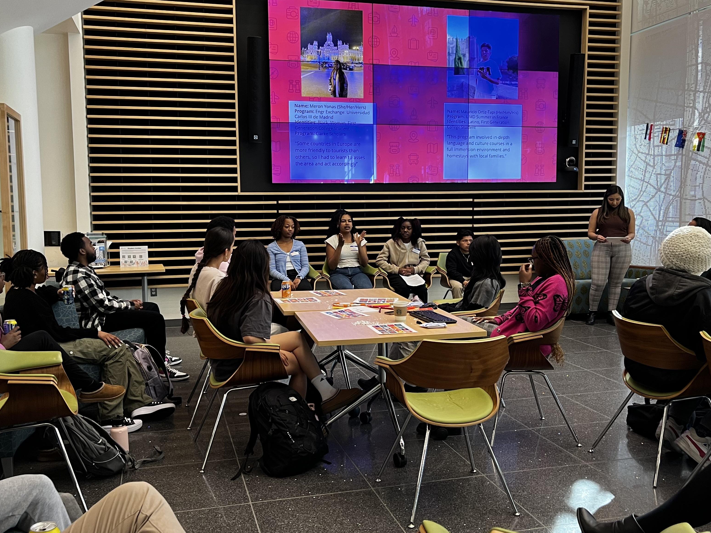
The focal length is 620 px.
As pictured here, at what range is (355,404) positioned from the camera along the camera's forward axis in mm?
3926

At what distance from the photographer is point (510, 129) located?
8.56 metres

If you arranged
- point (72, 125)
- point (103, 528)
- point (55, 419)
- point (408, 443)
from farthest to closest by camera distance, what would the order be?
point (72, 125) > point (408, 443) > point (55, 419) > point (103, 528)

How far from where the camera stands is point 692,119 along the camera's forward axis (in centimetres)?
781

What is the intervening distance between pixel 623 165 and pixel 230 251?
6.58m

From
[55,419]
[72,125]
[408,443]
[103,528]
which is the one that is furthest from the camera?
[72,125]

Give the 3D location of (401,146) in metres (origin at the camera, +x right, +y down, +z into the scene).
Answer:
(0.61, -1.61, 8.30)

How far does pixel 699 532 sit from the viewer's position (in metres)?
2.77

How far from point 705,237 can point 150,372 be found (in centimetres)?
375

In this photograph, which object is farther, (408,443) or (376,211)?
(376,211)

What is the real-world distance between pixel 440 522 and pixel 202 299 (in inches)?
98.5

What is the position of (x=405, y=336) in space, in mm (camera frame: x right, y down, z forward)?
(283, 394, 3489)

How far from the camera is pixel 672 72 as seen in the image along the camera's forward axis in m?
8.13

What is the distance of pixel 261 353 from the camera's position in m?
3.67

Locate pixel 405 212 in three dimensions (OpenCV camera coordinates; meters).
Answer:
(0.68, -0.73, 8.42)

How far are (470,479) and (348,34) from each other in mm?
6238

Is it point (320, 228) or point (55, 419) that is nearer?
point (55, 419)

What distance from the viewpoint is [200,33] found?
756 cm

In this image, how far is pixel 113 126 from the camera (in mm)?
7425

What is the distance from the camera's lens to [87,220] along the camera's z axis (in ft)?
24.5

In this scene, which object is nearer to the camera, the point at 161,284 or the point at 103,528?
the point at 103,528

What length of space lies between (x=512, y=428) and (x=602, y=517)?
124 centimetres

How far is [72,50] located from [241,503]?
20.2ft
